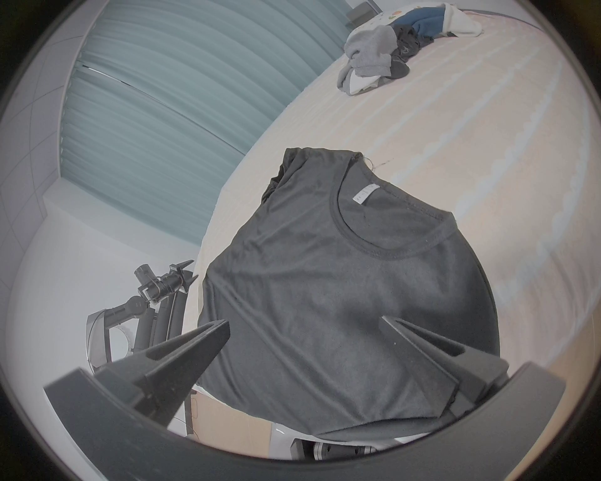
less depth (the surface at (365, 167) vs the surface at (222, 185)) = The surface at (365, 167).
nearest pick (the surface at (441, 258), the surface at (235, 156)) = The surface at (441, 258).
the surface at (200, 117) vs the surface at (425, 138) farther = The surface at (200, 117).
